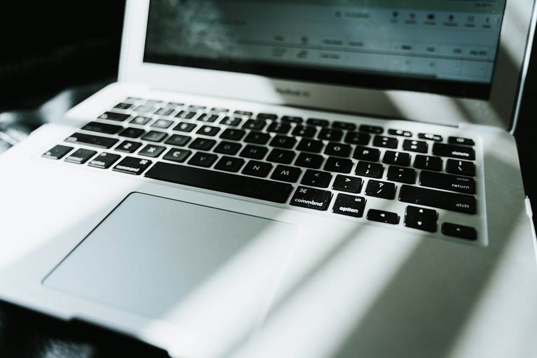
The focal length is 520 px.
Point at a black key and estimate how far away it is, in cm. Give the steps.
Position in the image: (222, 182)
Edges: (149, 170), (289, 194)
Size in pixels = √((289 − 149)² + (194 − 170)²) = 142 px
Actual size ≈ 8.1 cm
Distance from the camera = focal length × actual size ÷ size in pixels = 520 × 8.1 ÷ 142 = 29.7 cm
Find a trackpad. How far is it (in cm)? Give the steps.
Position in the image: (181, 263)
Edges: (63, 261), (282, 265)
Size in pixels = √((282 − 63)² + (265 − 261)²) = 219 px
Actual size ≈ 10.4 cm
Distance from the camera = focal length × actual size ÷ size in pixels = 520 × 10.4 ÷ 219 = 24.7 cm
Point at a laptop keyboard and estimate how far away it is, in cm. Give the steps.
Position in the image: (287, 159)
Edges: (45, 152), (473, 188)
Size in pixels = √((473 − 45)² + (188 − 152)²) = 430 px
Actual size ≈ 26.0 cm
Distance from the camera = focal length × actual size ÷ size in pixels = 520 × 26.0 ÷ 430 = 31.4 cm
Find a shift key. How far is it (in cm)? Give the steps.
Position in the image: (437, 199)
Edges: (399, 192), (476, 205)
Size in pixels = √((476 − 399)² + (205 − 192)²) = 78 px
Actual size ≈ 4.1 cm
Distance from the camera = focal length × actual size ÷ size in pixels = 520 × 4.1 ÷ 78 = 27.3 cm
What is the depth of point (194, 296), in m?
0.233
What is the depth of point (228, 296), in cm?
23.3
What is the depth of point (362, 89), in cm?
35.9
